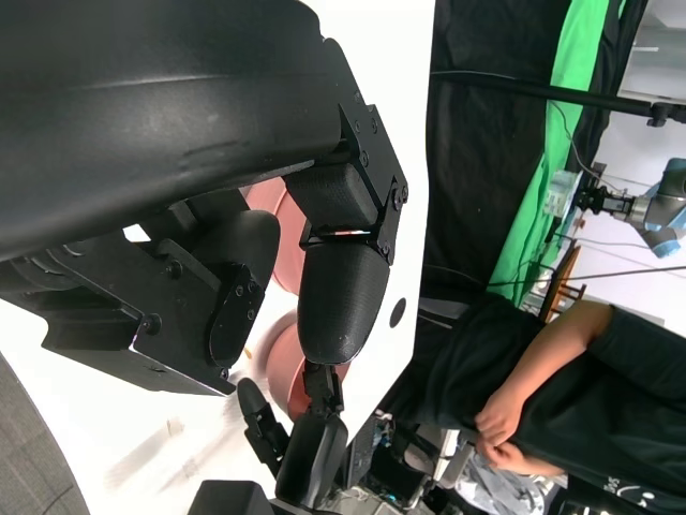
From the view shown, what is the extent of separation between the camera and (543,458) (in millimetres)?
888

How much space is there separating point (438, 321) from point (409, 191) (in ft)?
1.634

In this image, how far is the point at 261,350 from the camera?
0.441 meters

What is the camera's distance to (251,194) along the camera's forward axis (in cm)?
33.8

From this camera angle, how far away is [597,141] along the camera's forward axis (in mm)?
1294

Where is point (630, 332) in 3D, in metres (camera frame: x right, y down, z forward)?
(0.542, 0.143, 0.810)

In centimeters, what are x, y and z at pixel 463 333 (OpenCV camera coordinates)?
(26.7, 17.6, 99.0)

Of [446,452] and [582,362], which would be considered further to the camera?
[446,452]

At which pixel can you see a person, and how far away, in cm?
[547,376], 86.8 cm

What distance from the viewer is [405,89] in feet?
1.698

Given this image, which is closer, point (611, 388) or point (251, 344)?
point (251, 344)

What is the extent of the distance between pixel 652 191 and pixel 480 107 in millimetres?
699

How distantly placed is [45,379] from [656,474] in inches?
37.99

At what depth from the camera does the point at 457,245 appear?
108.9 cm

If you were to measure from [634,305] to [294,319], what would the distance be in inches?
76.93

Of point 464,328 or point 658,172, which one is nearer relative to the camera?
point 464,328

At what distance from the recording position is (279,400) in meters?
0.413

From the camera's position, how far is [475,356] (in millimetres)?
966
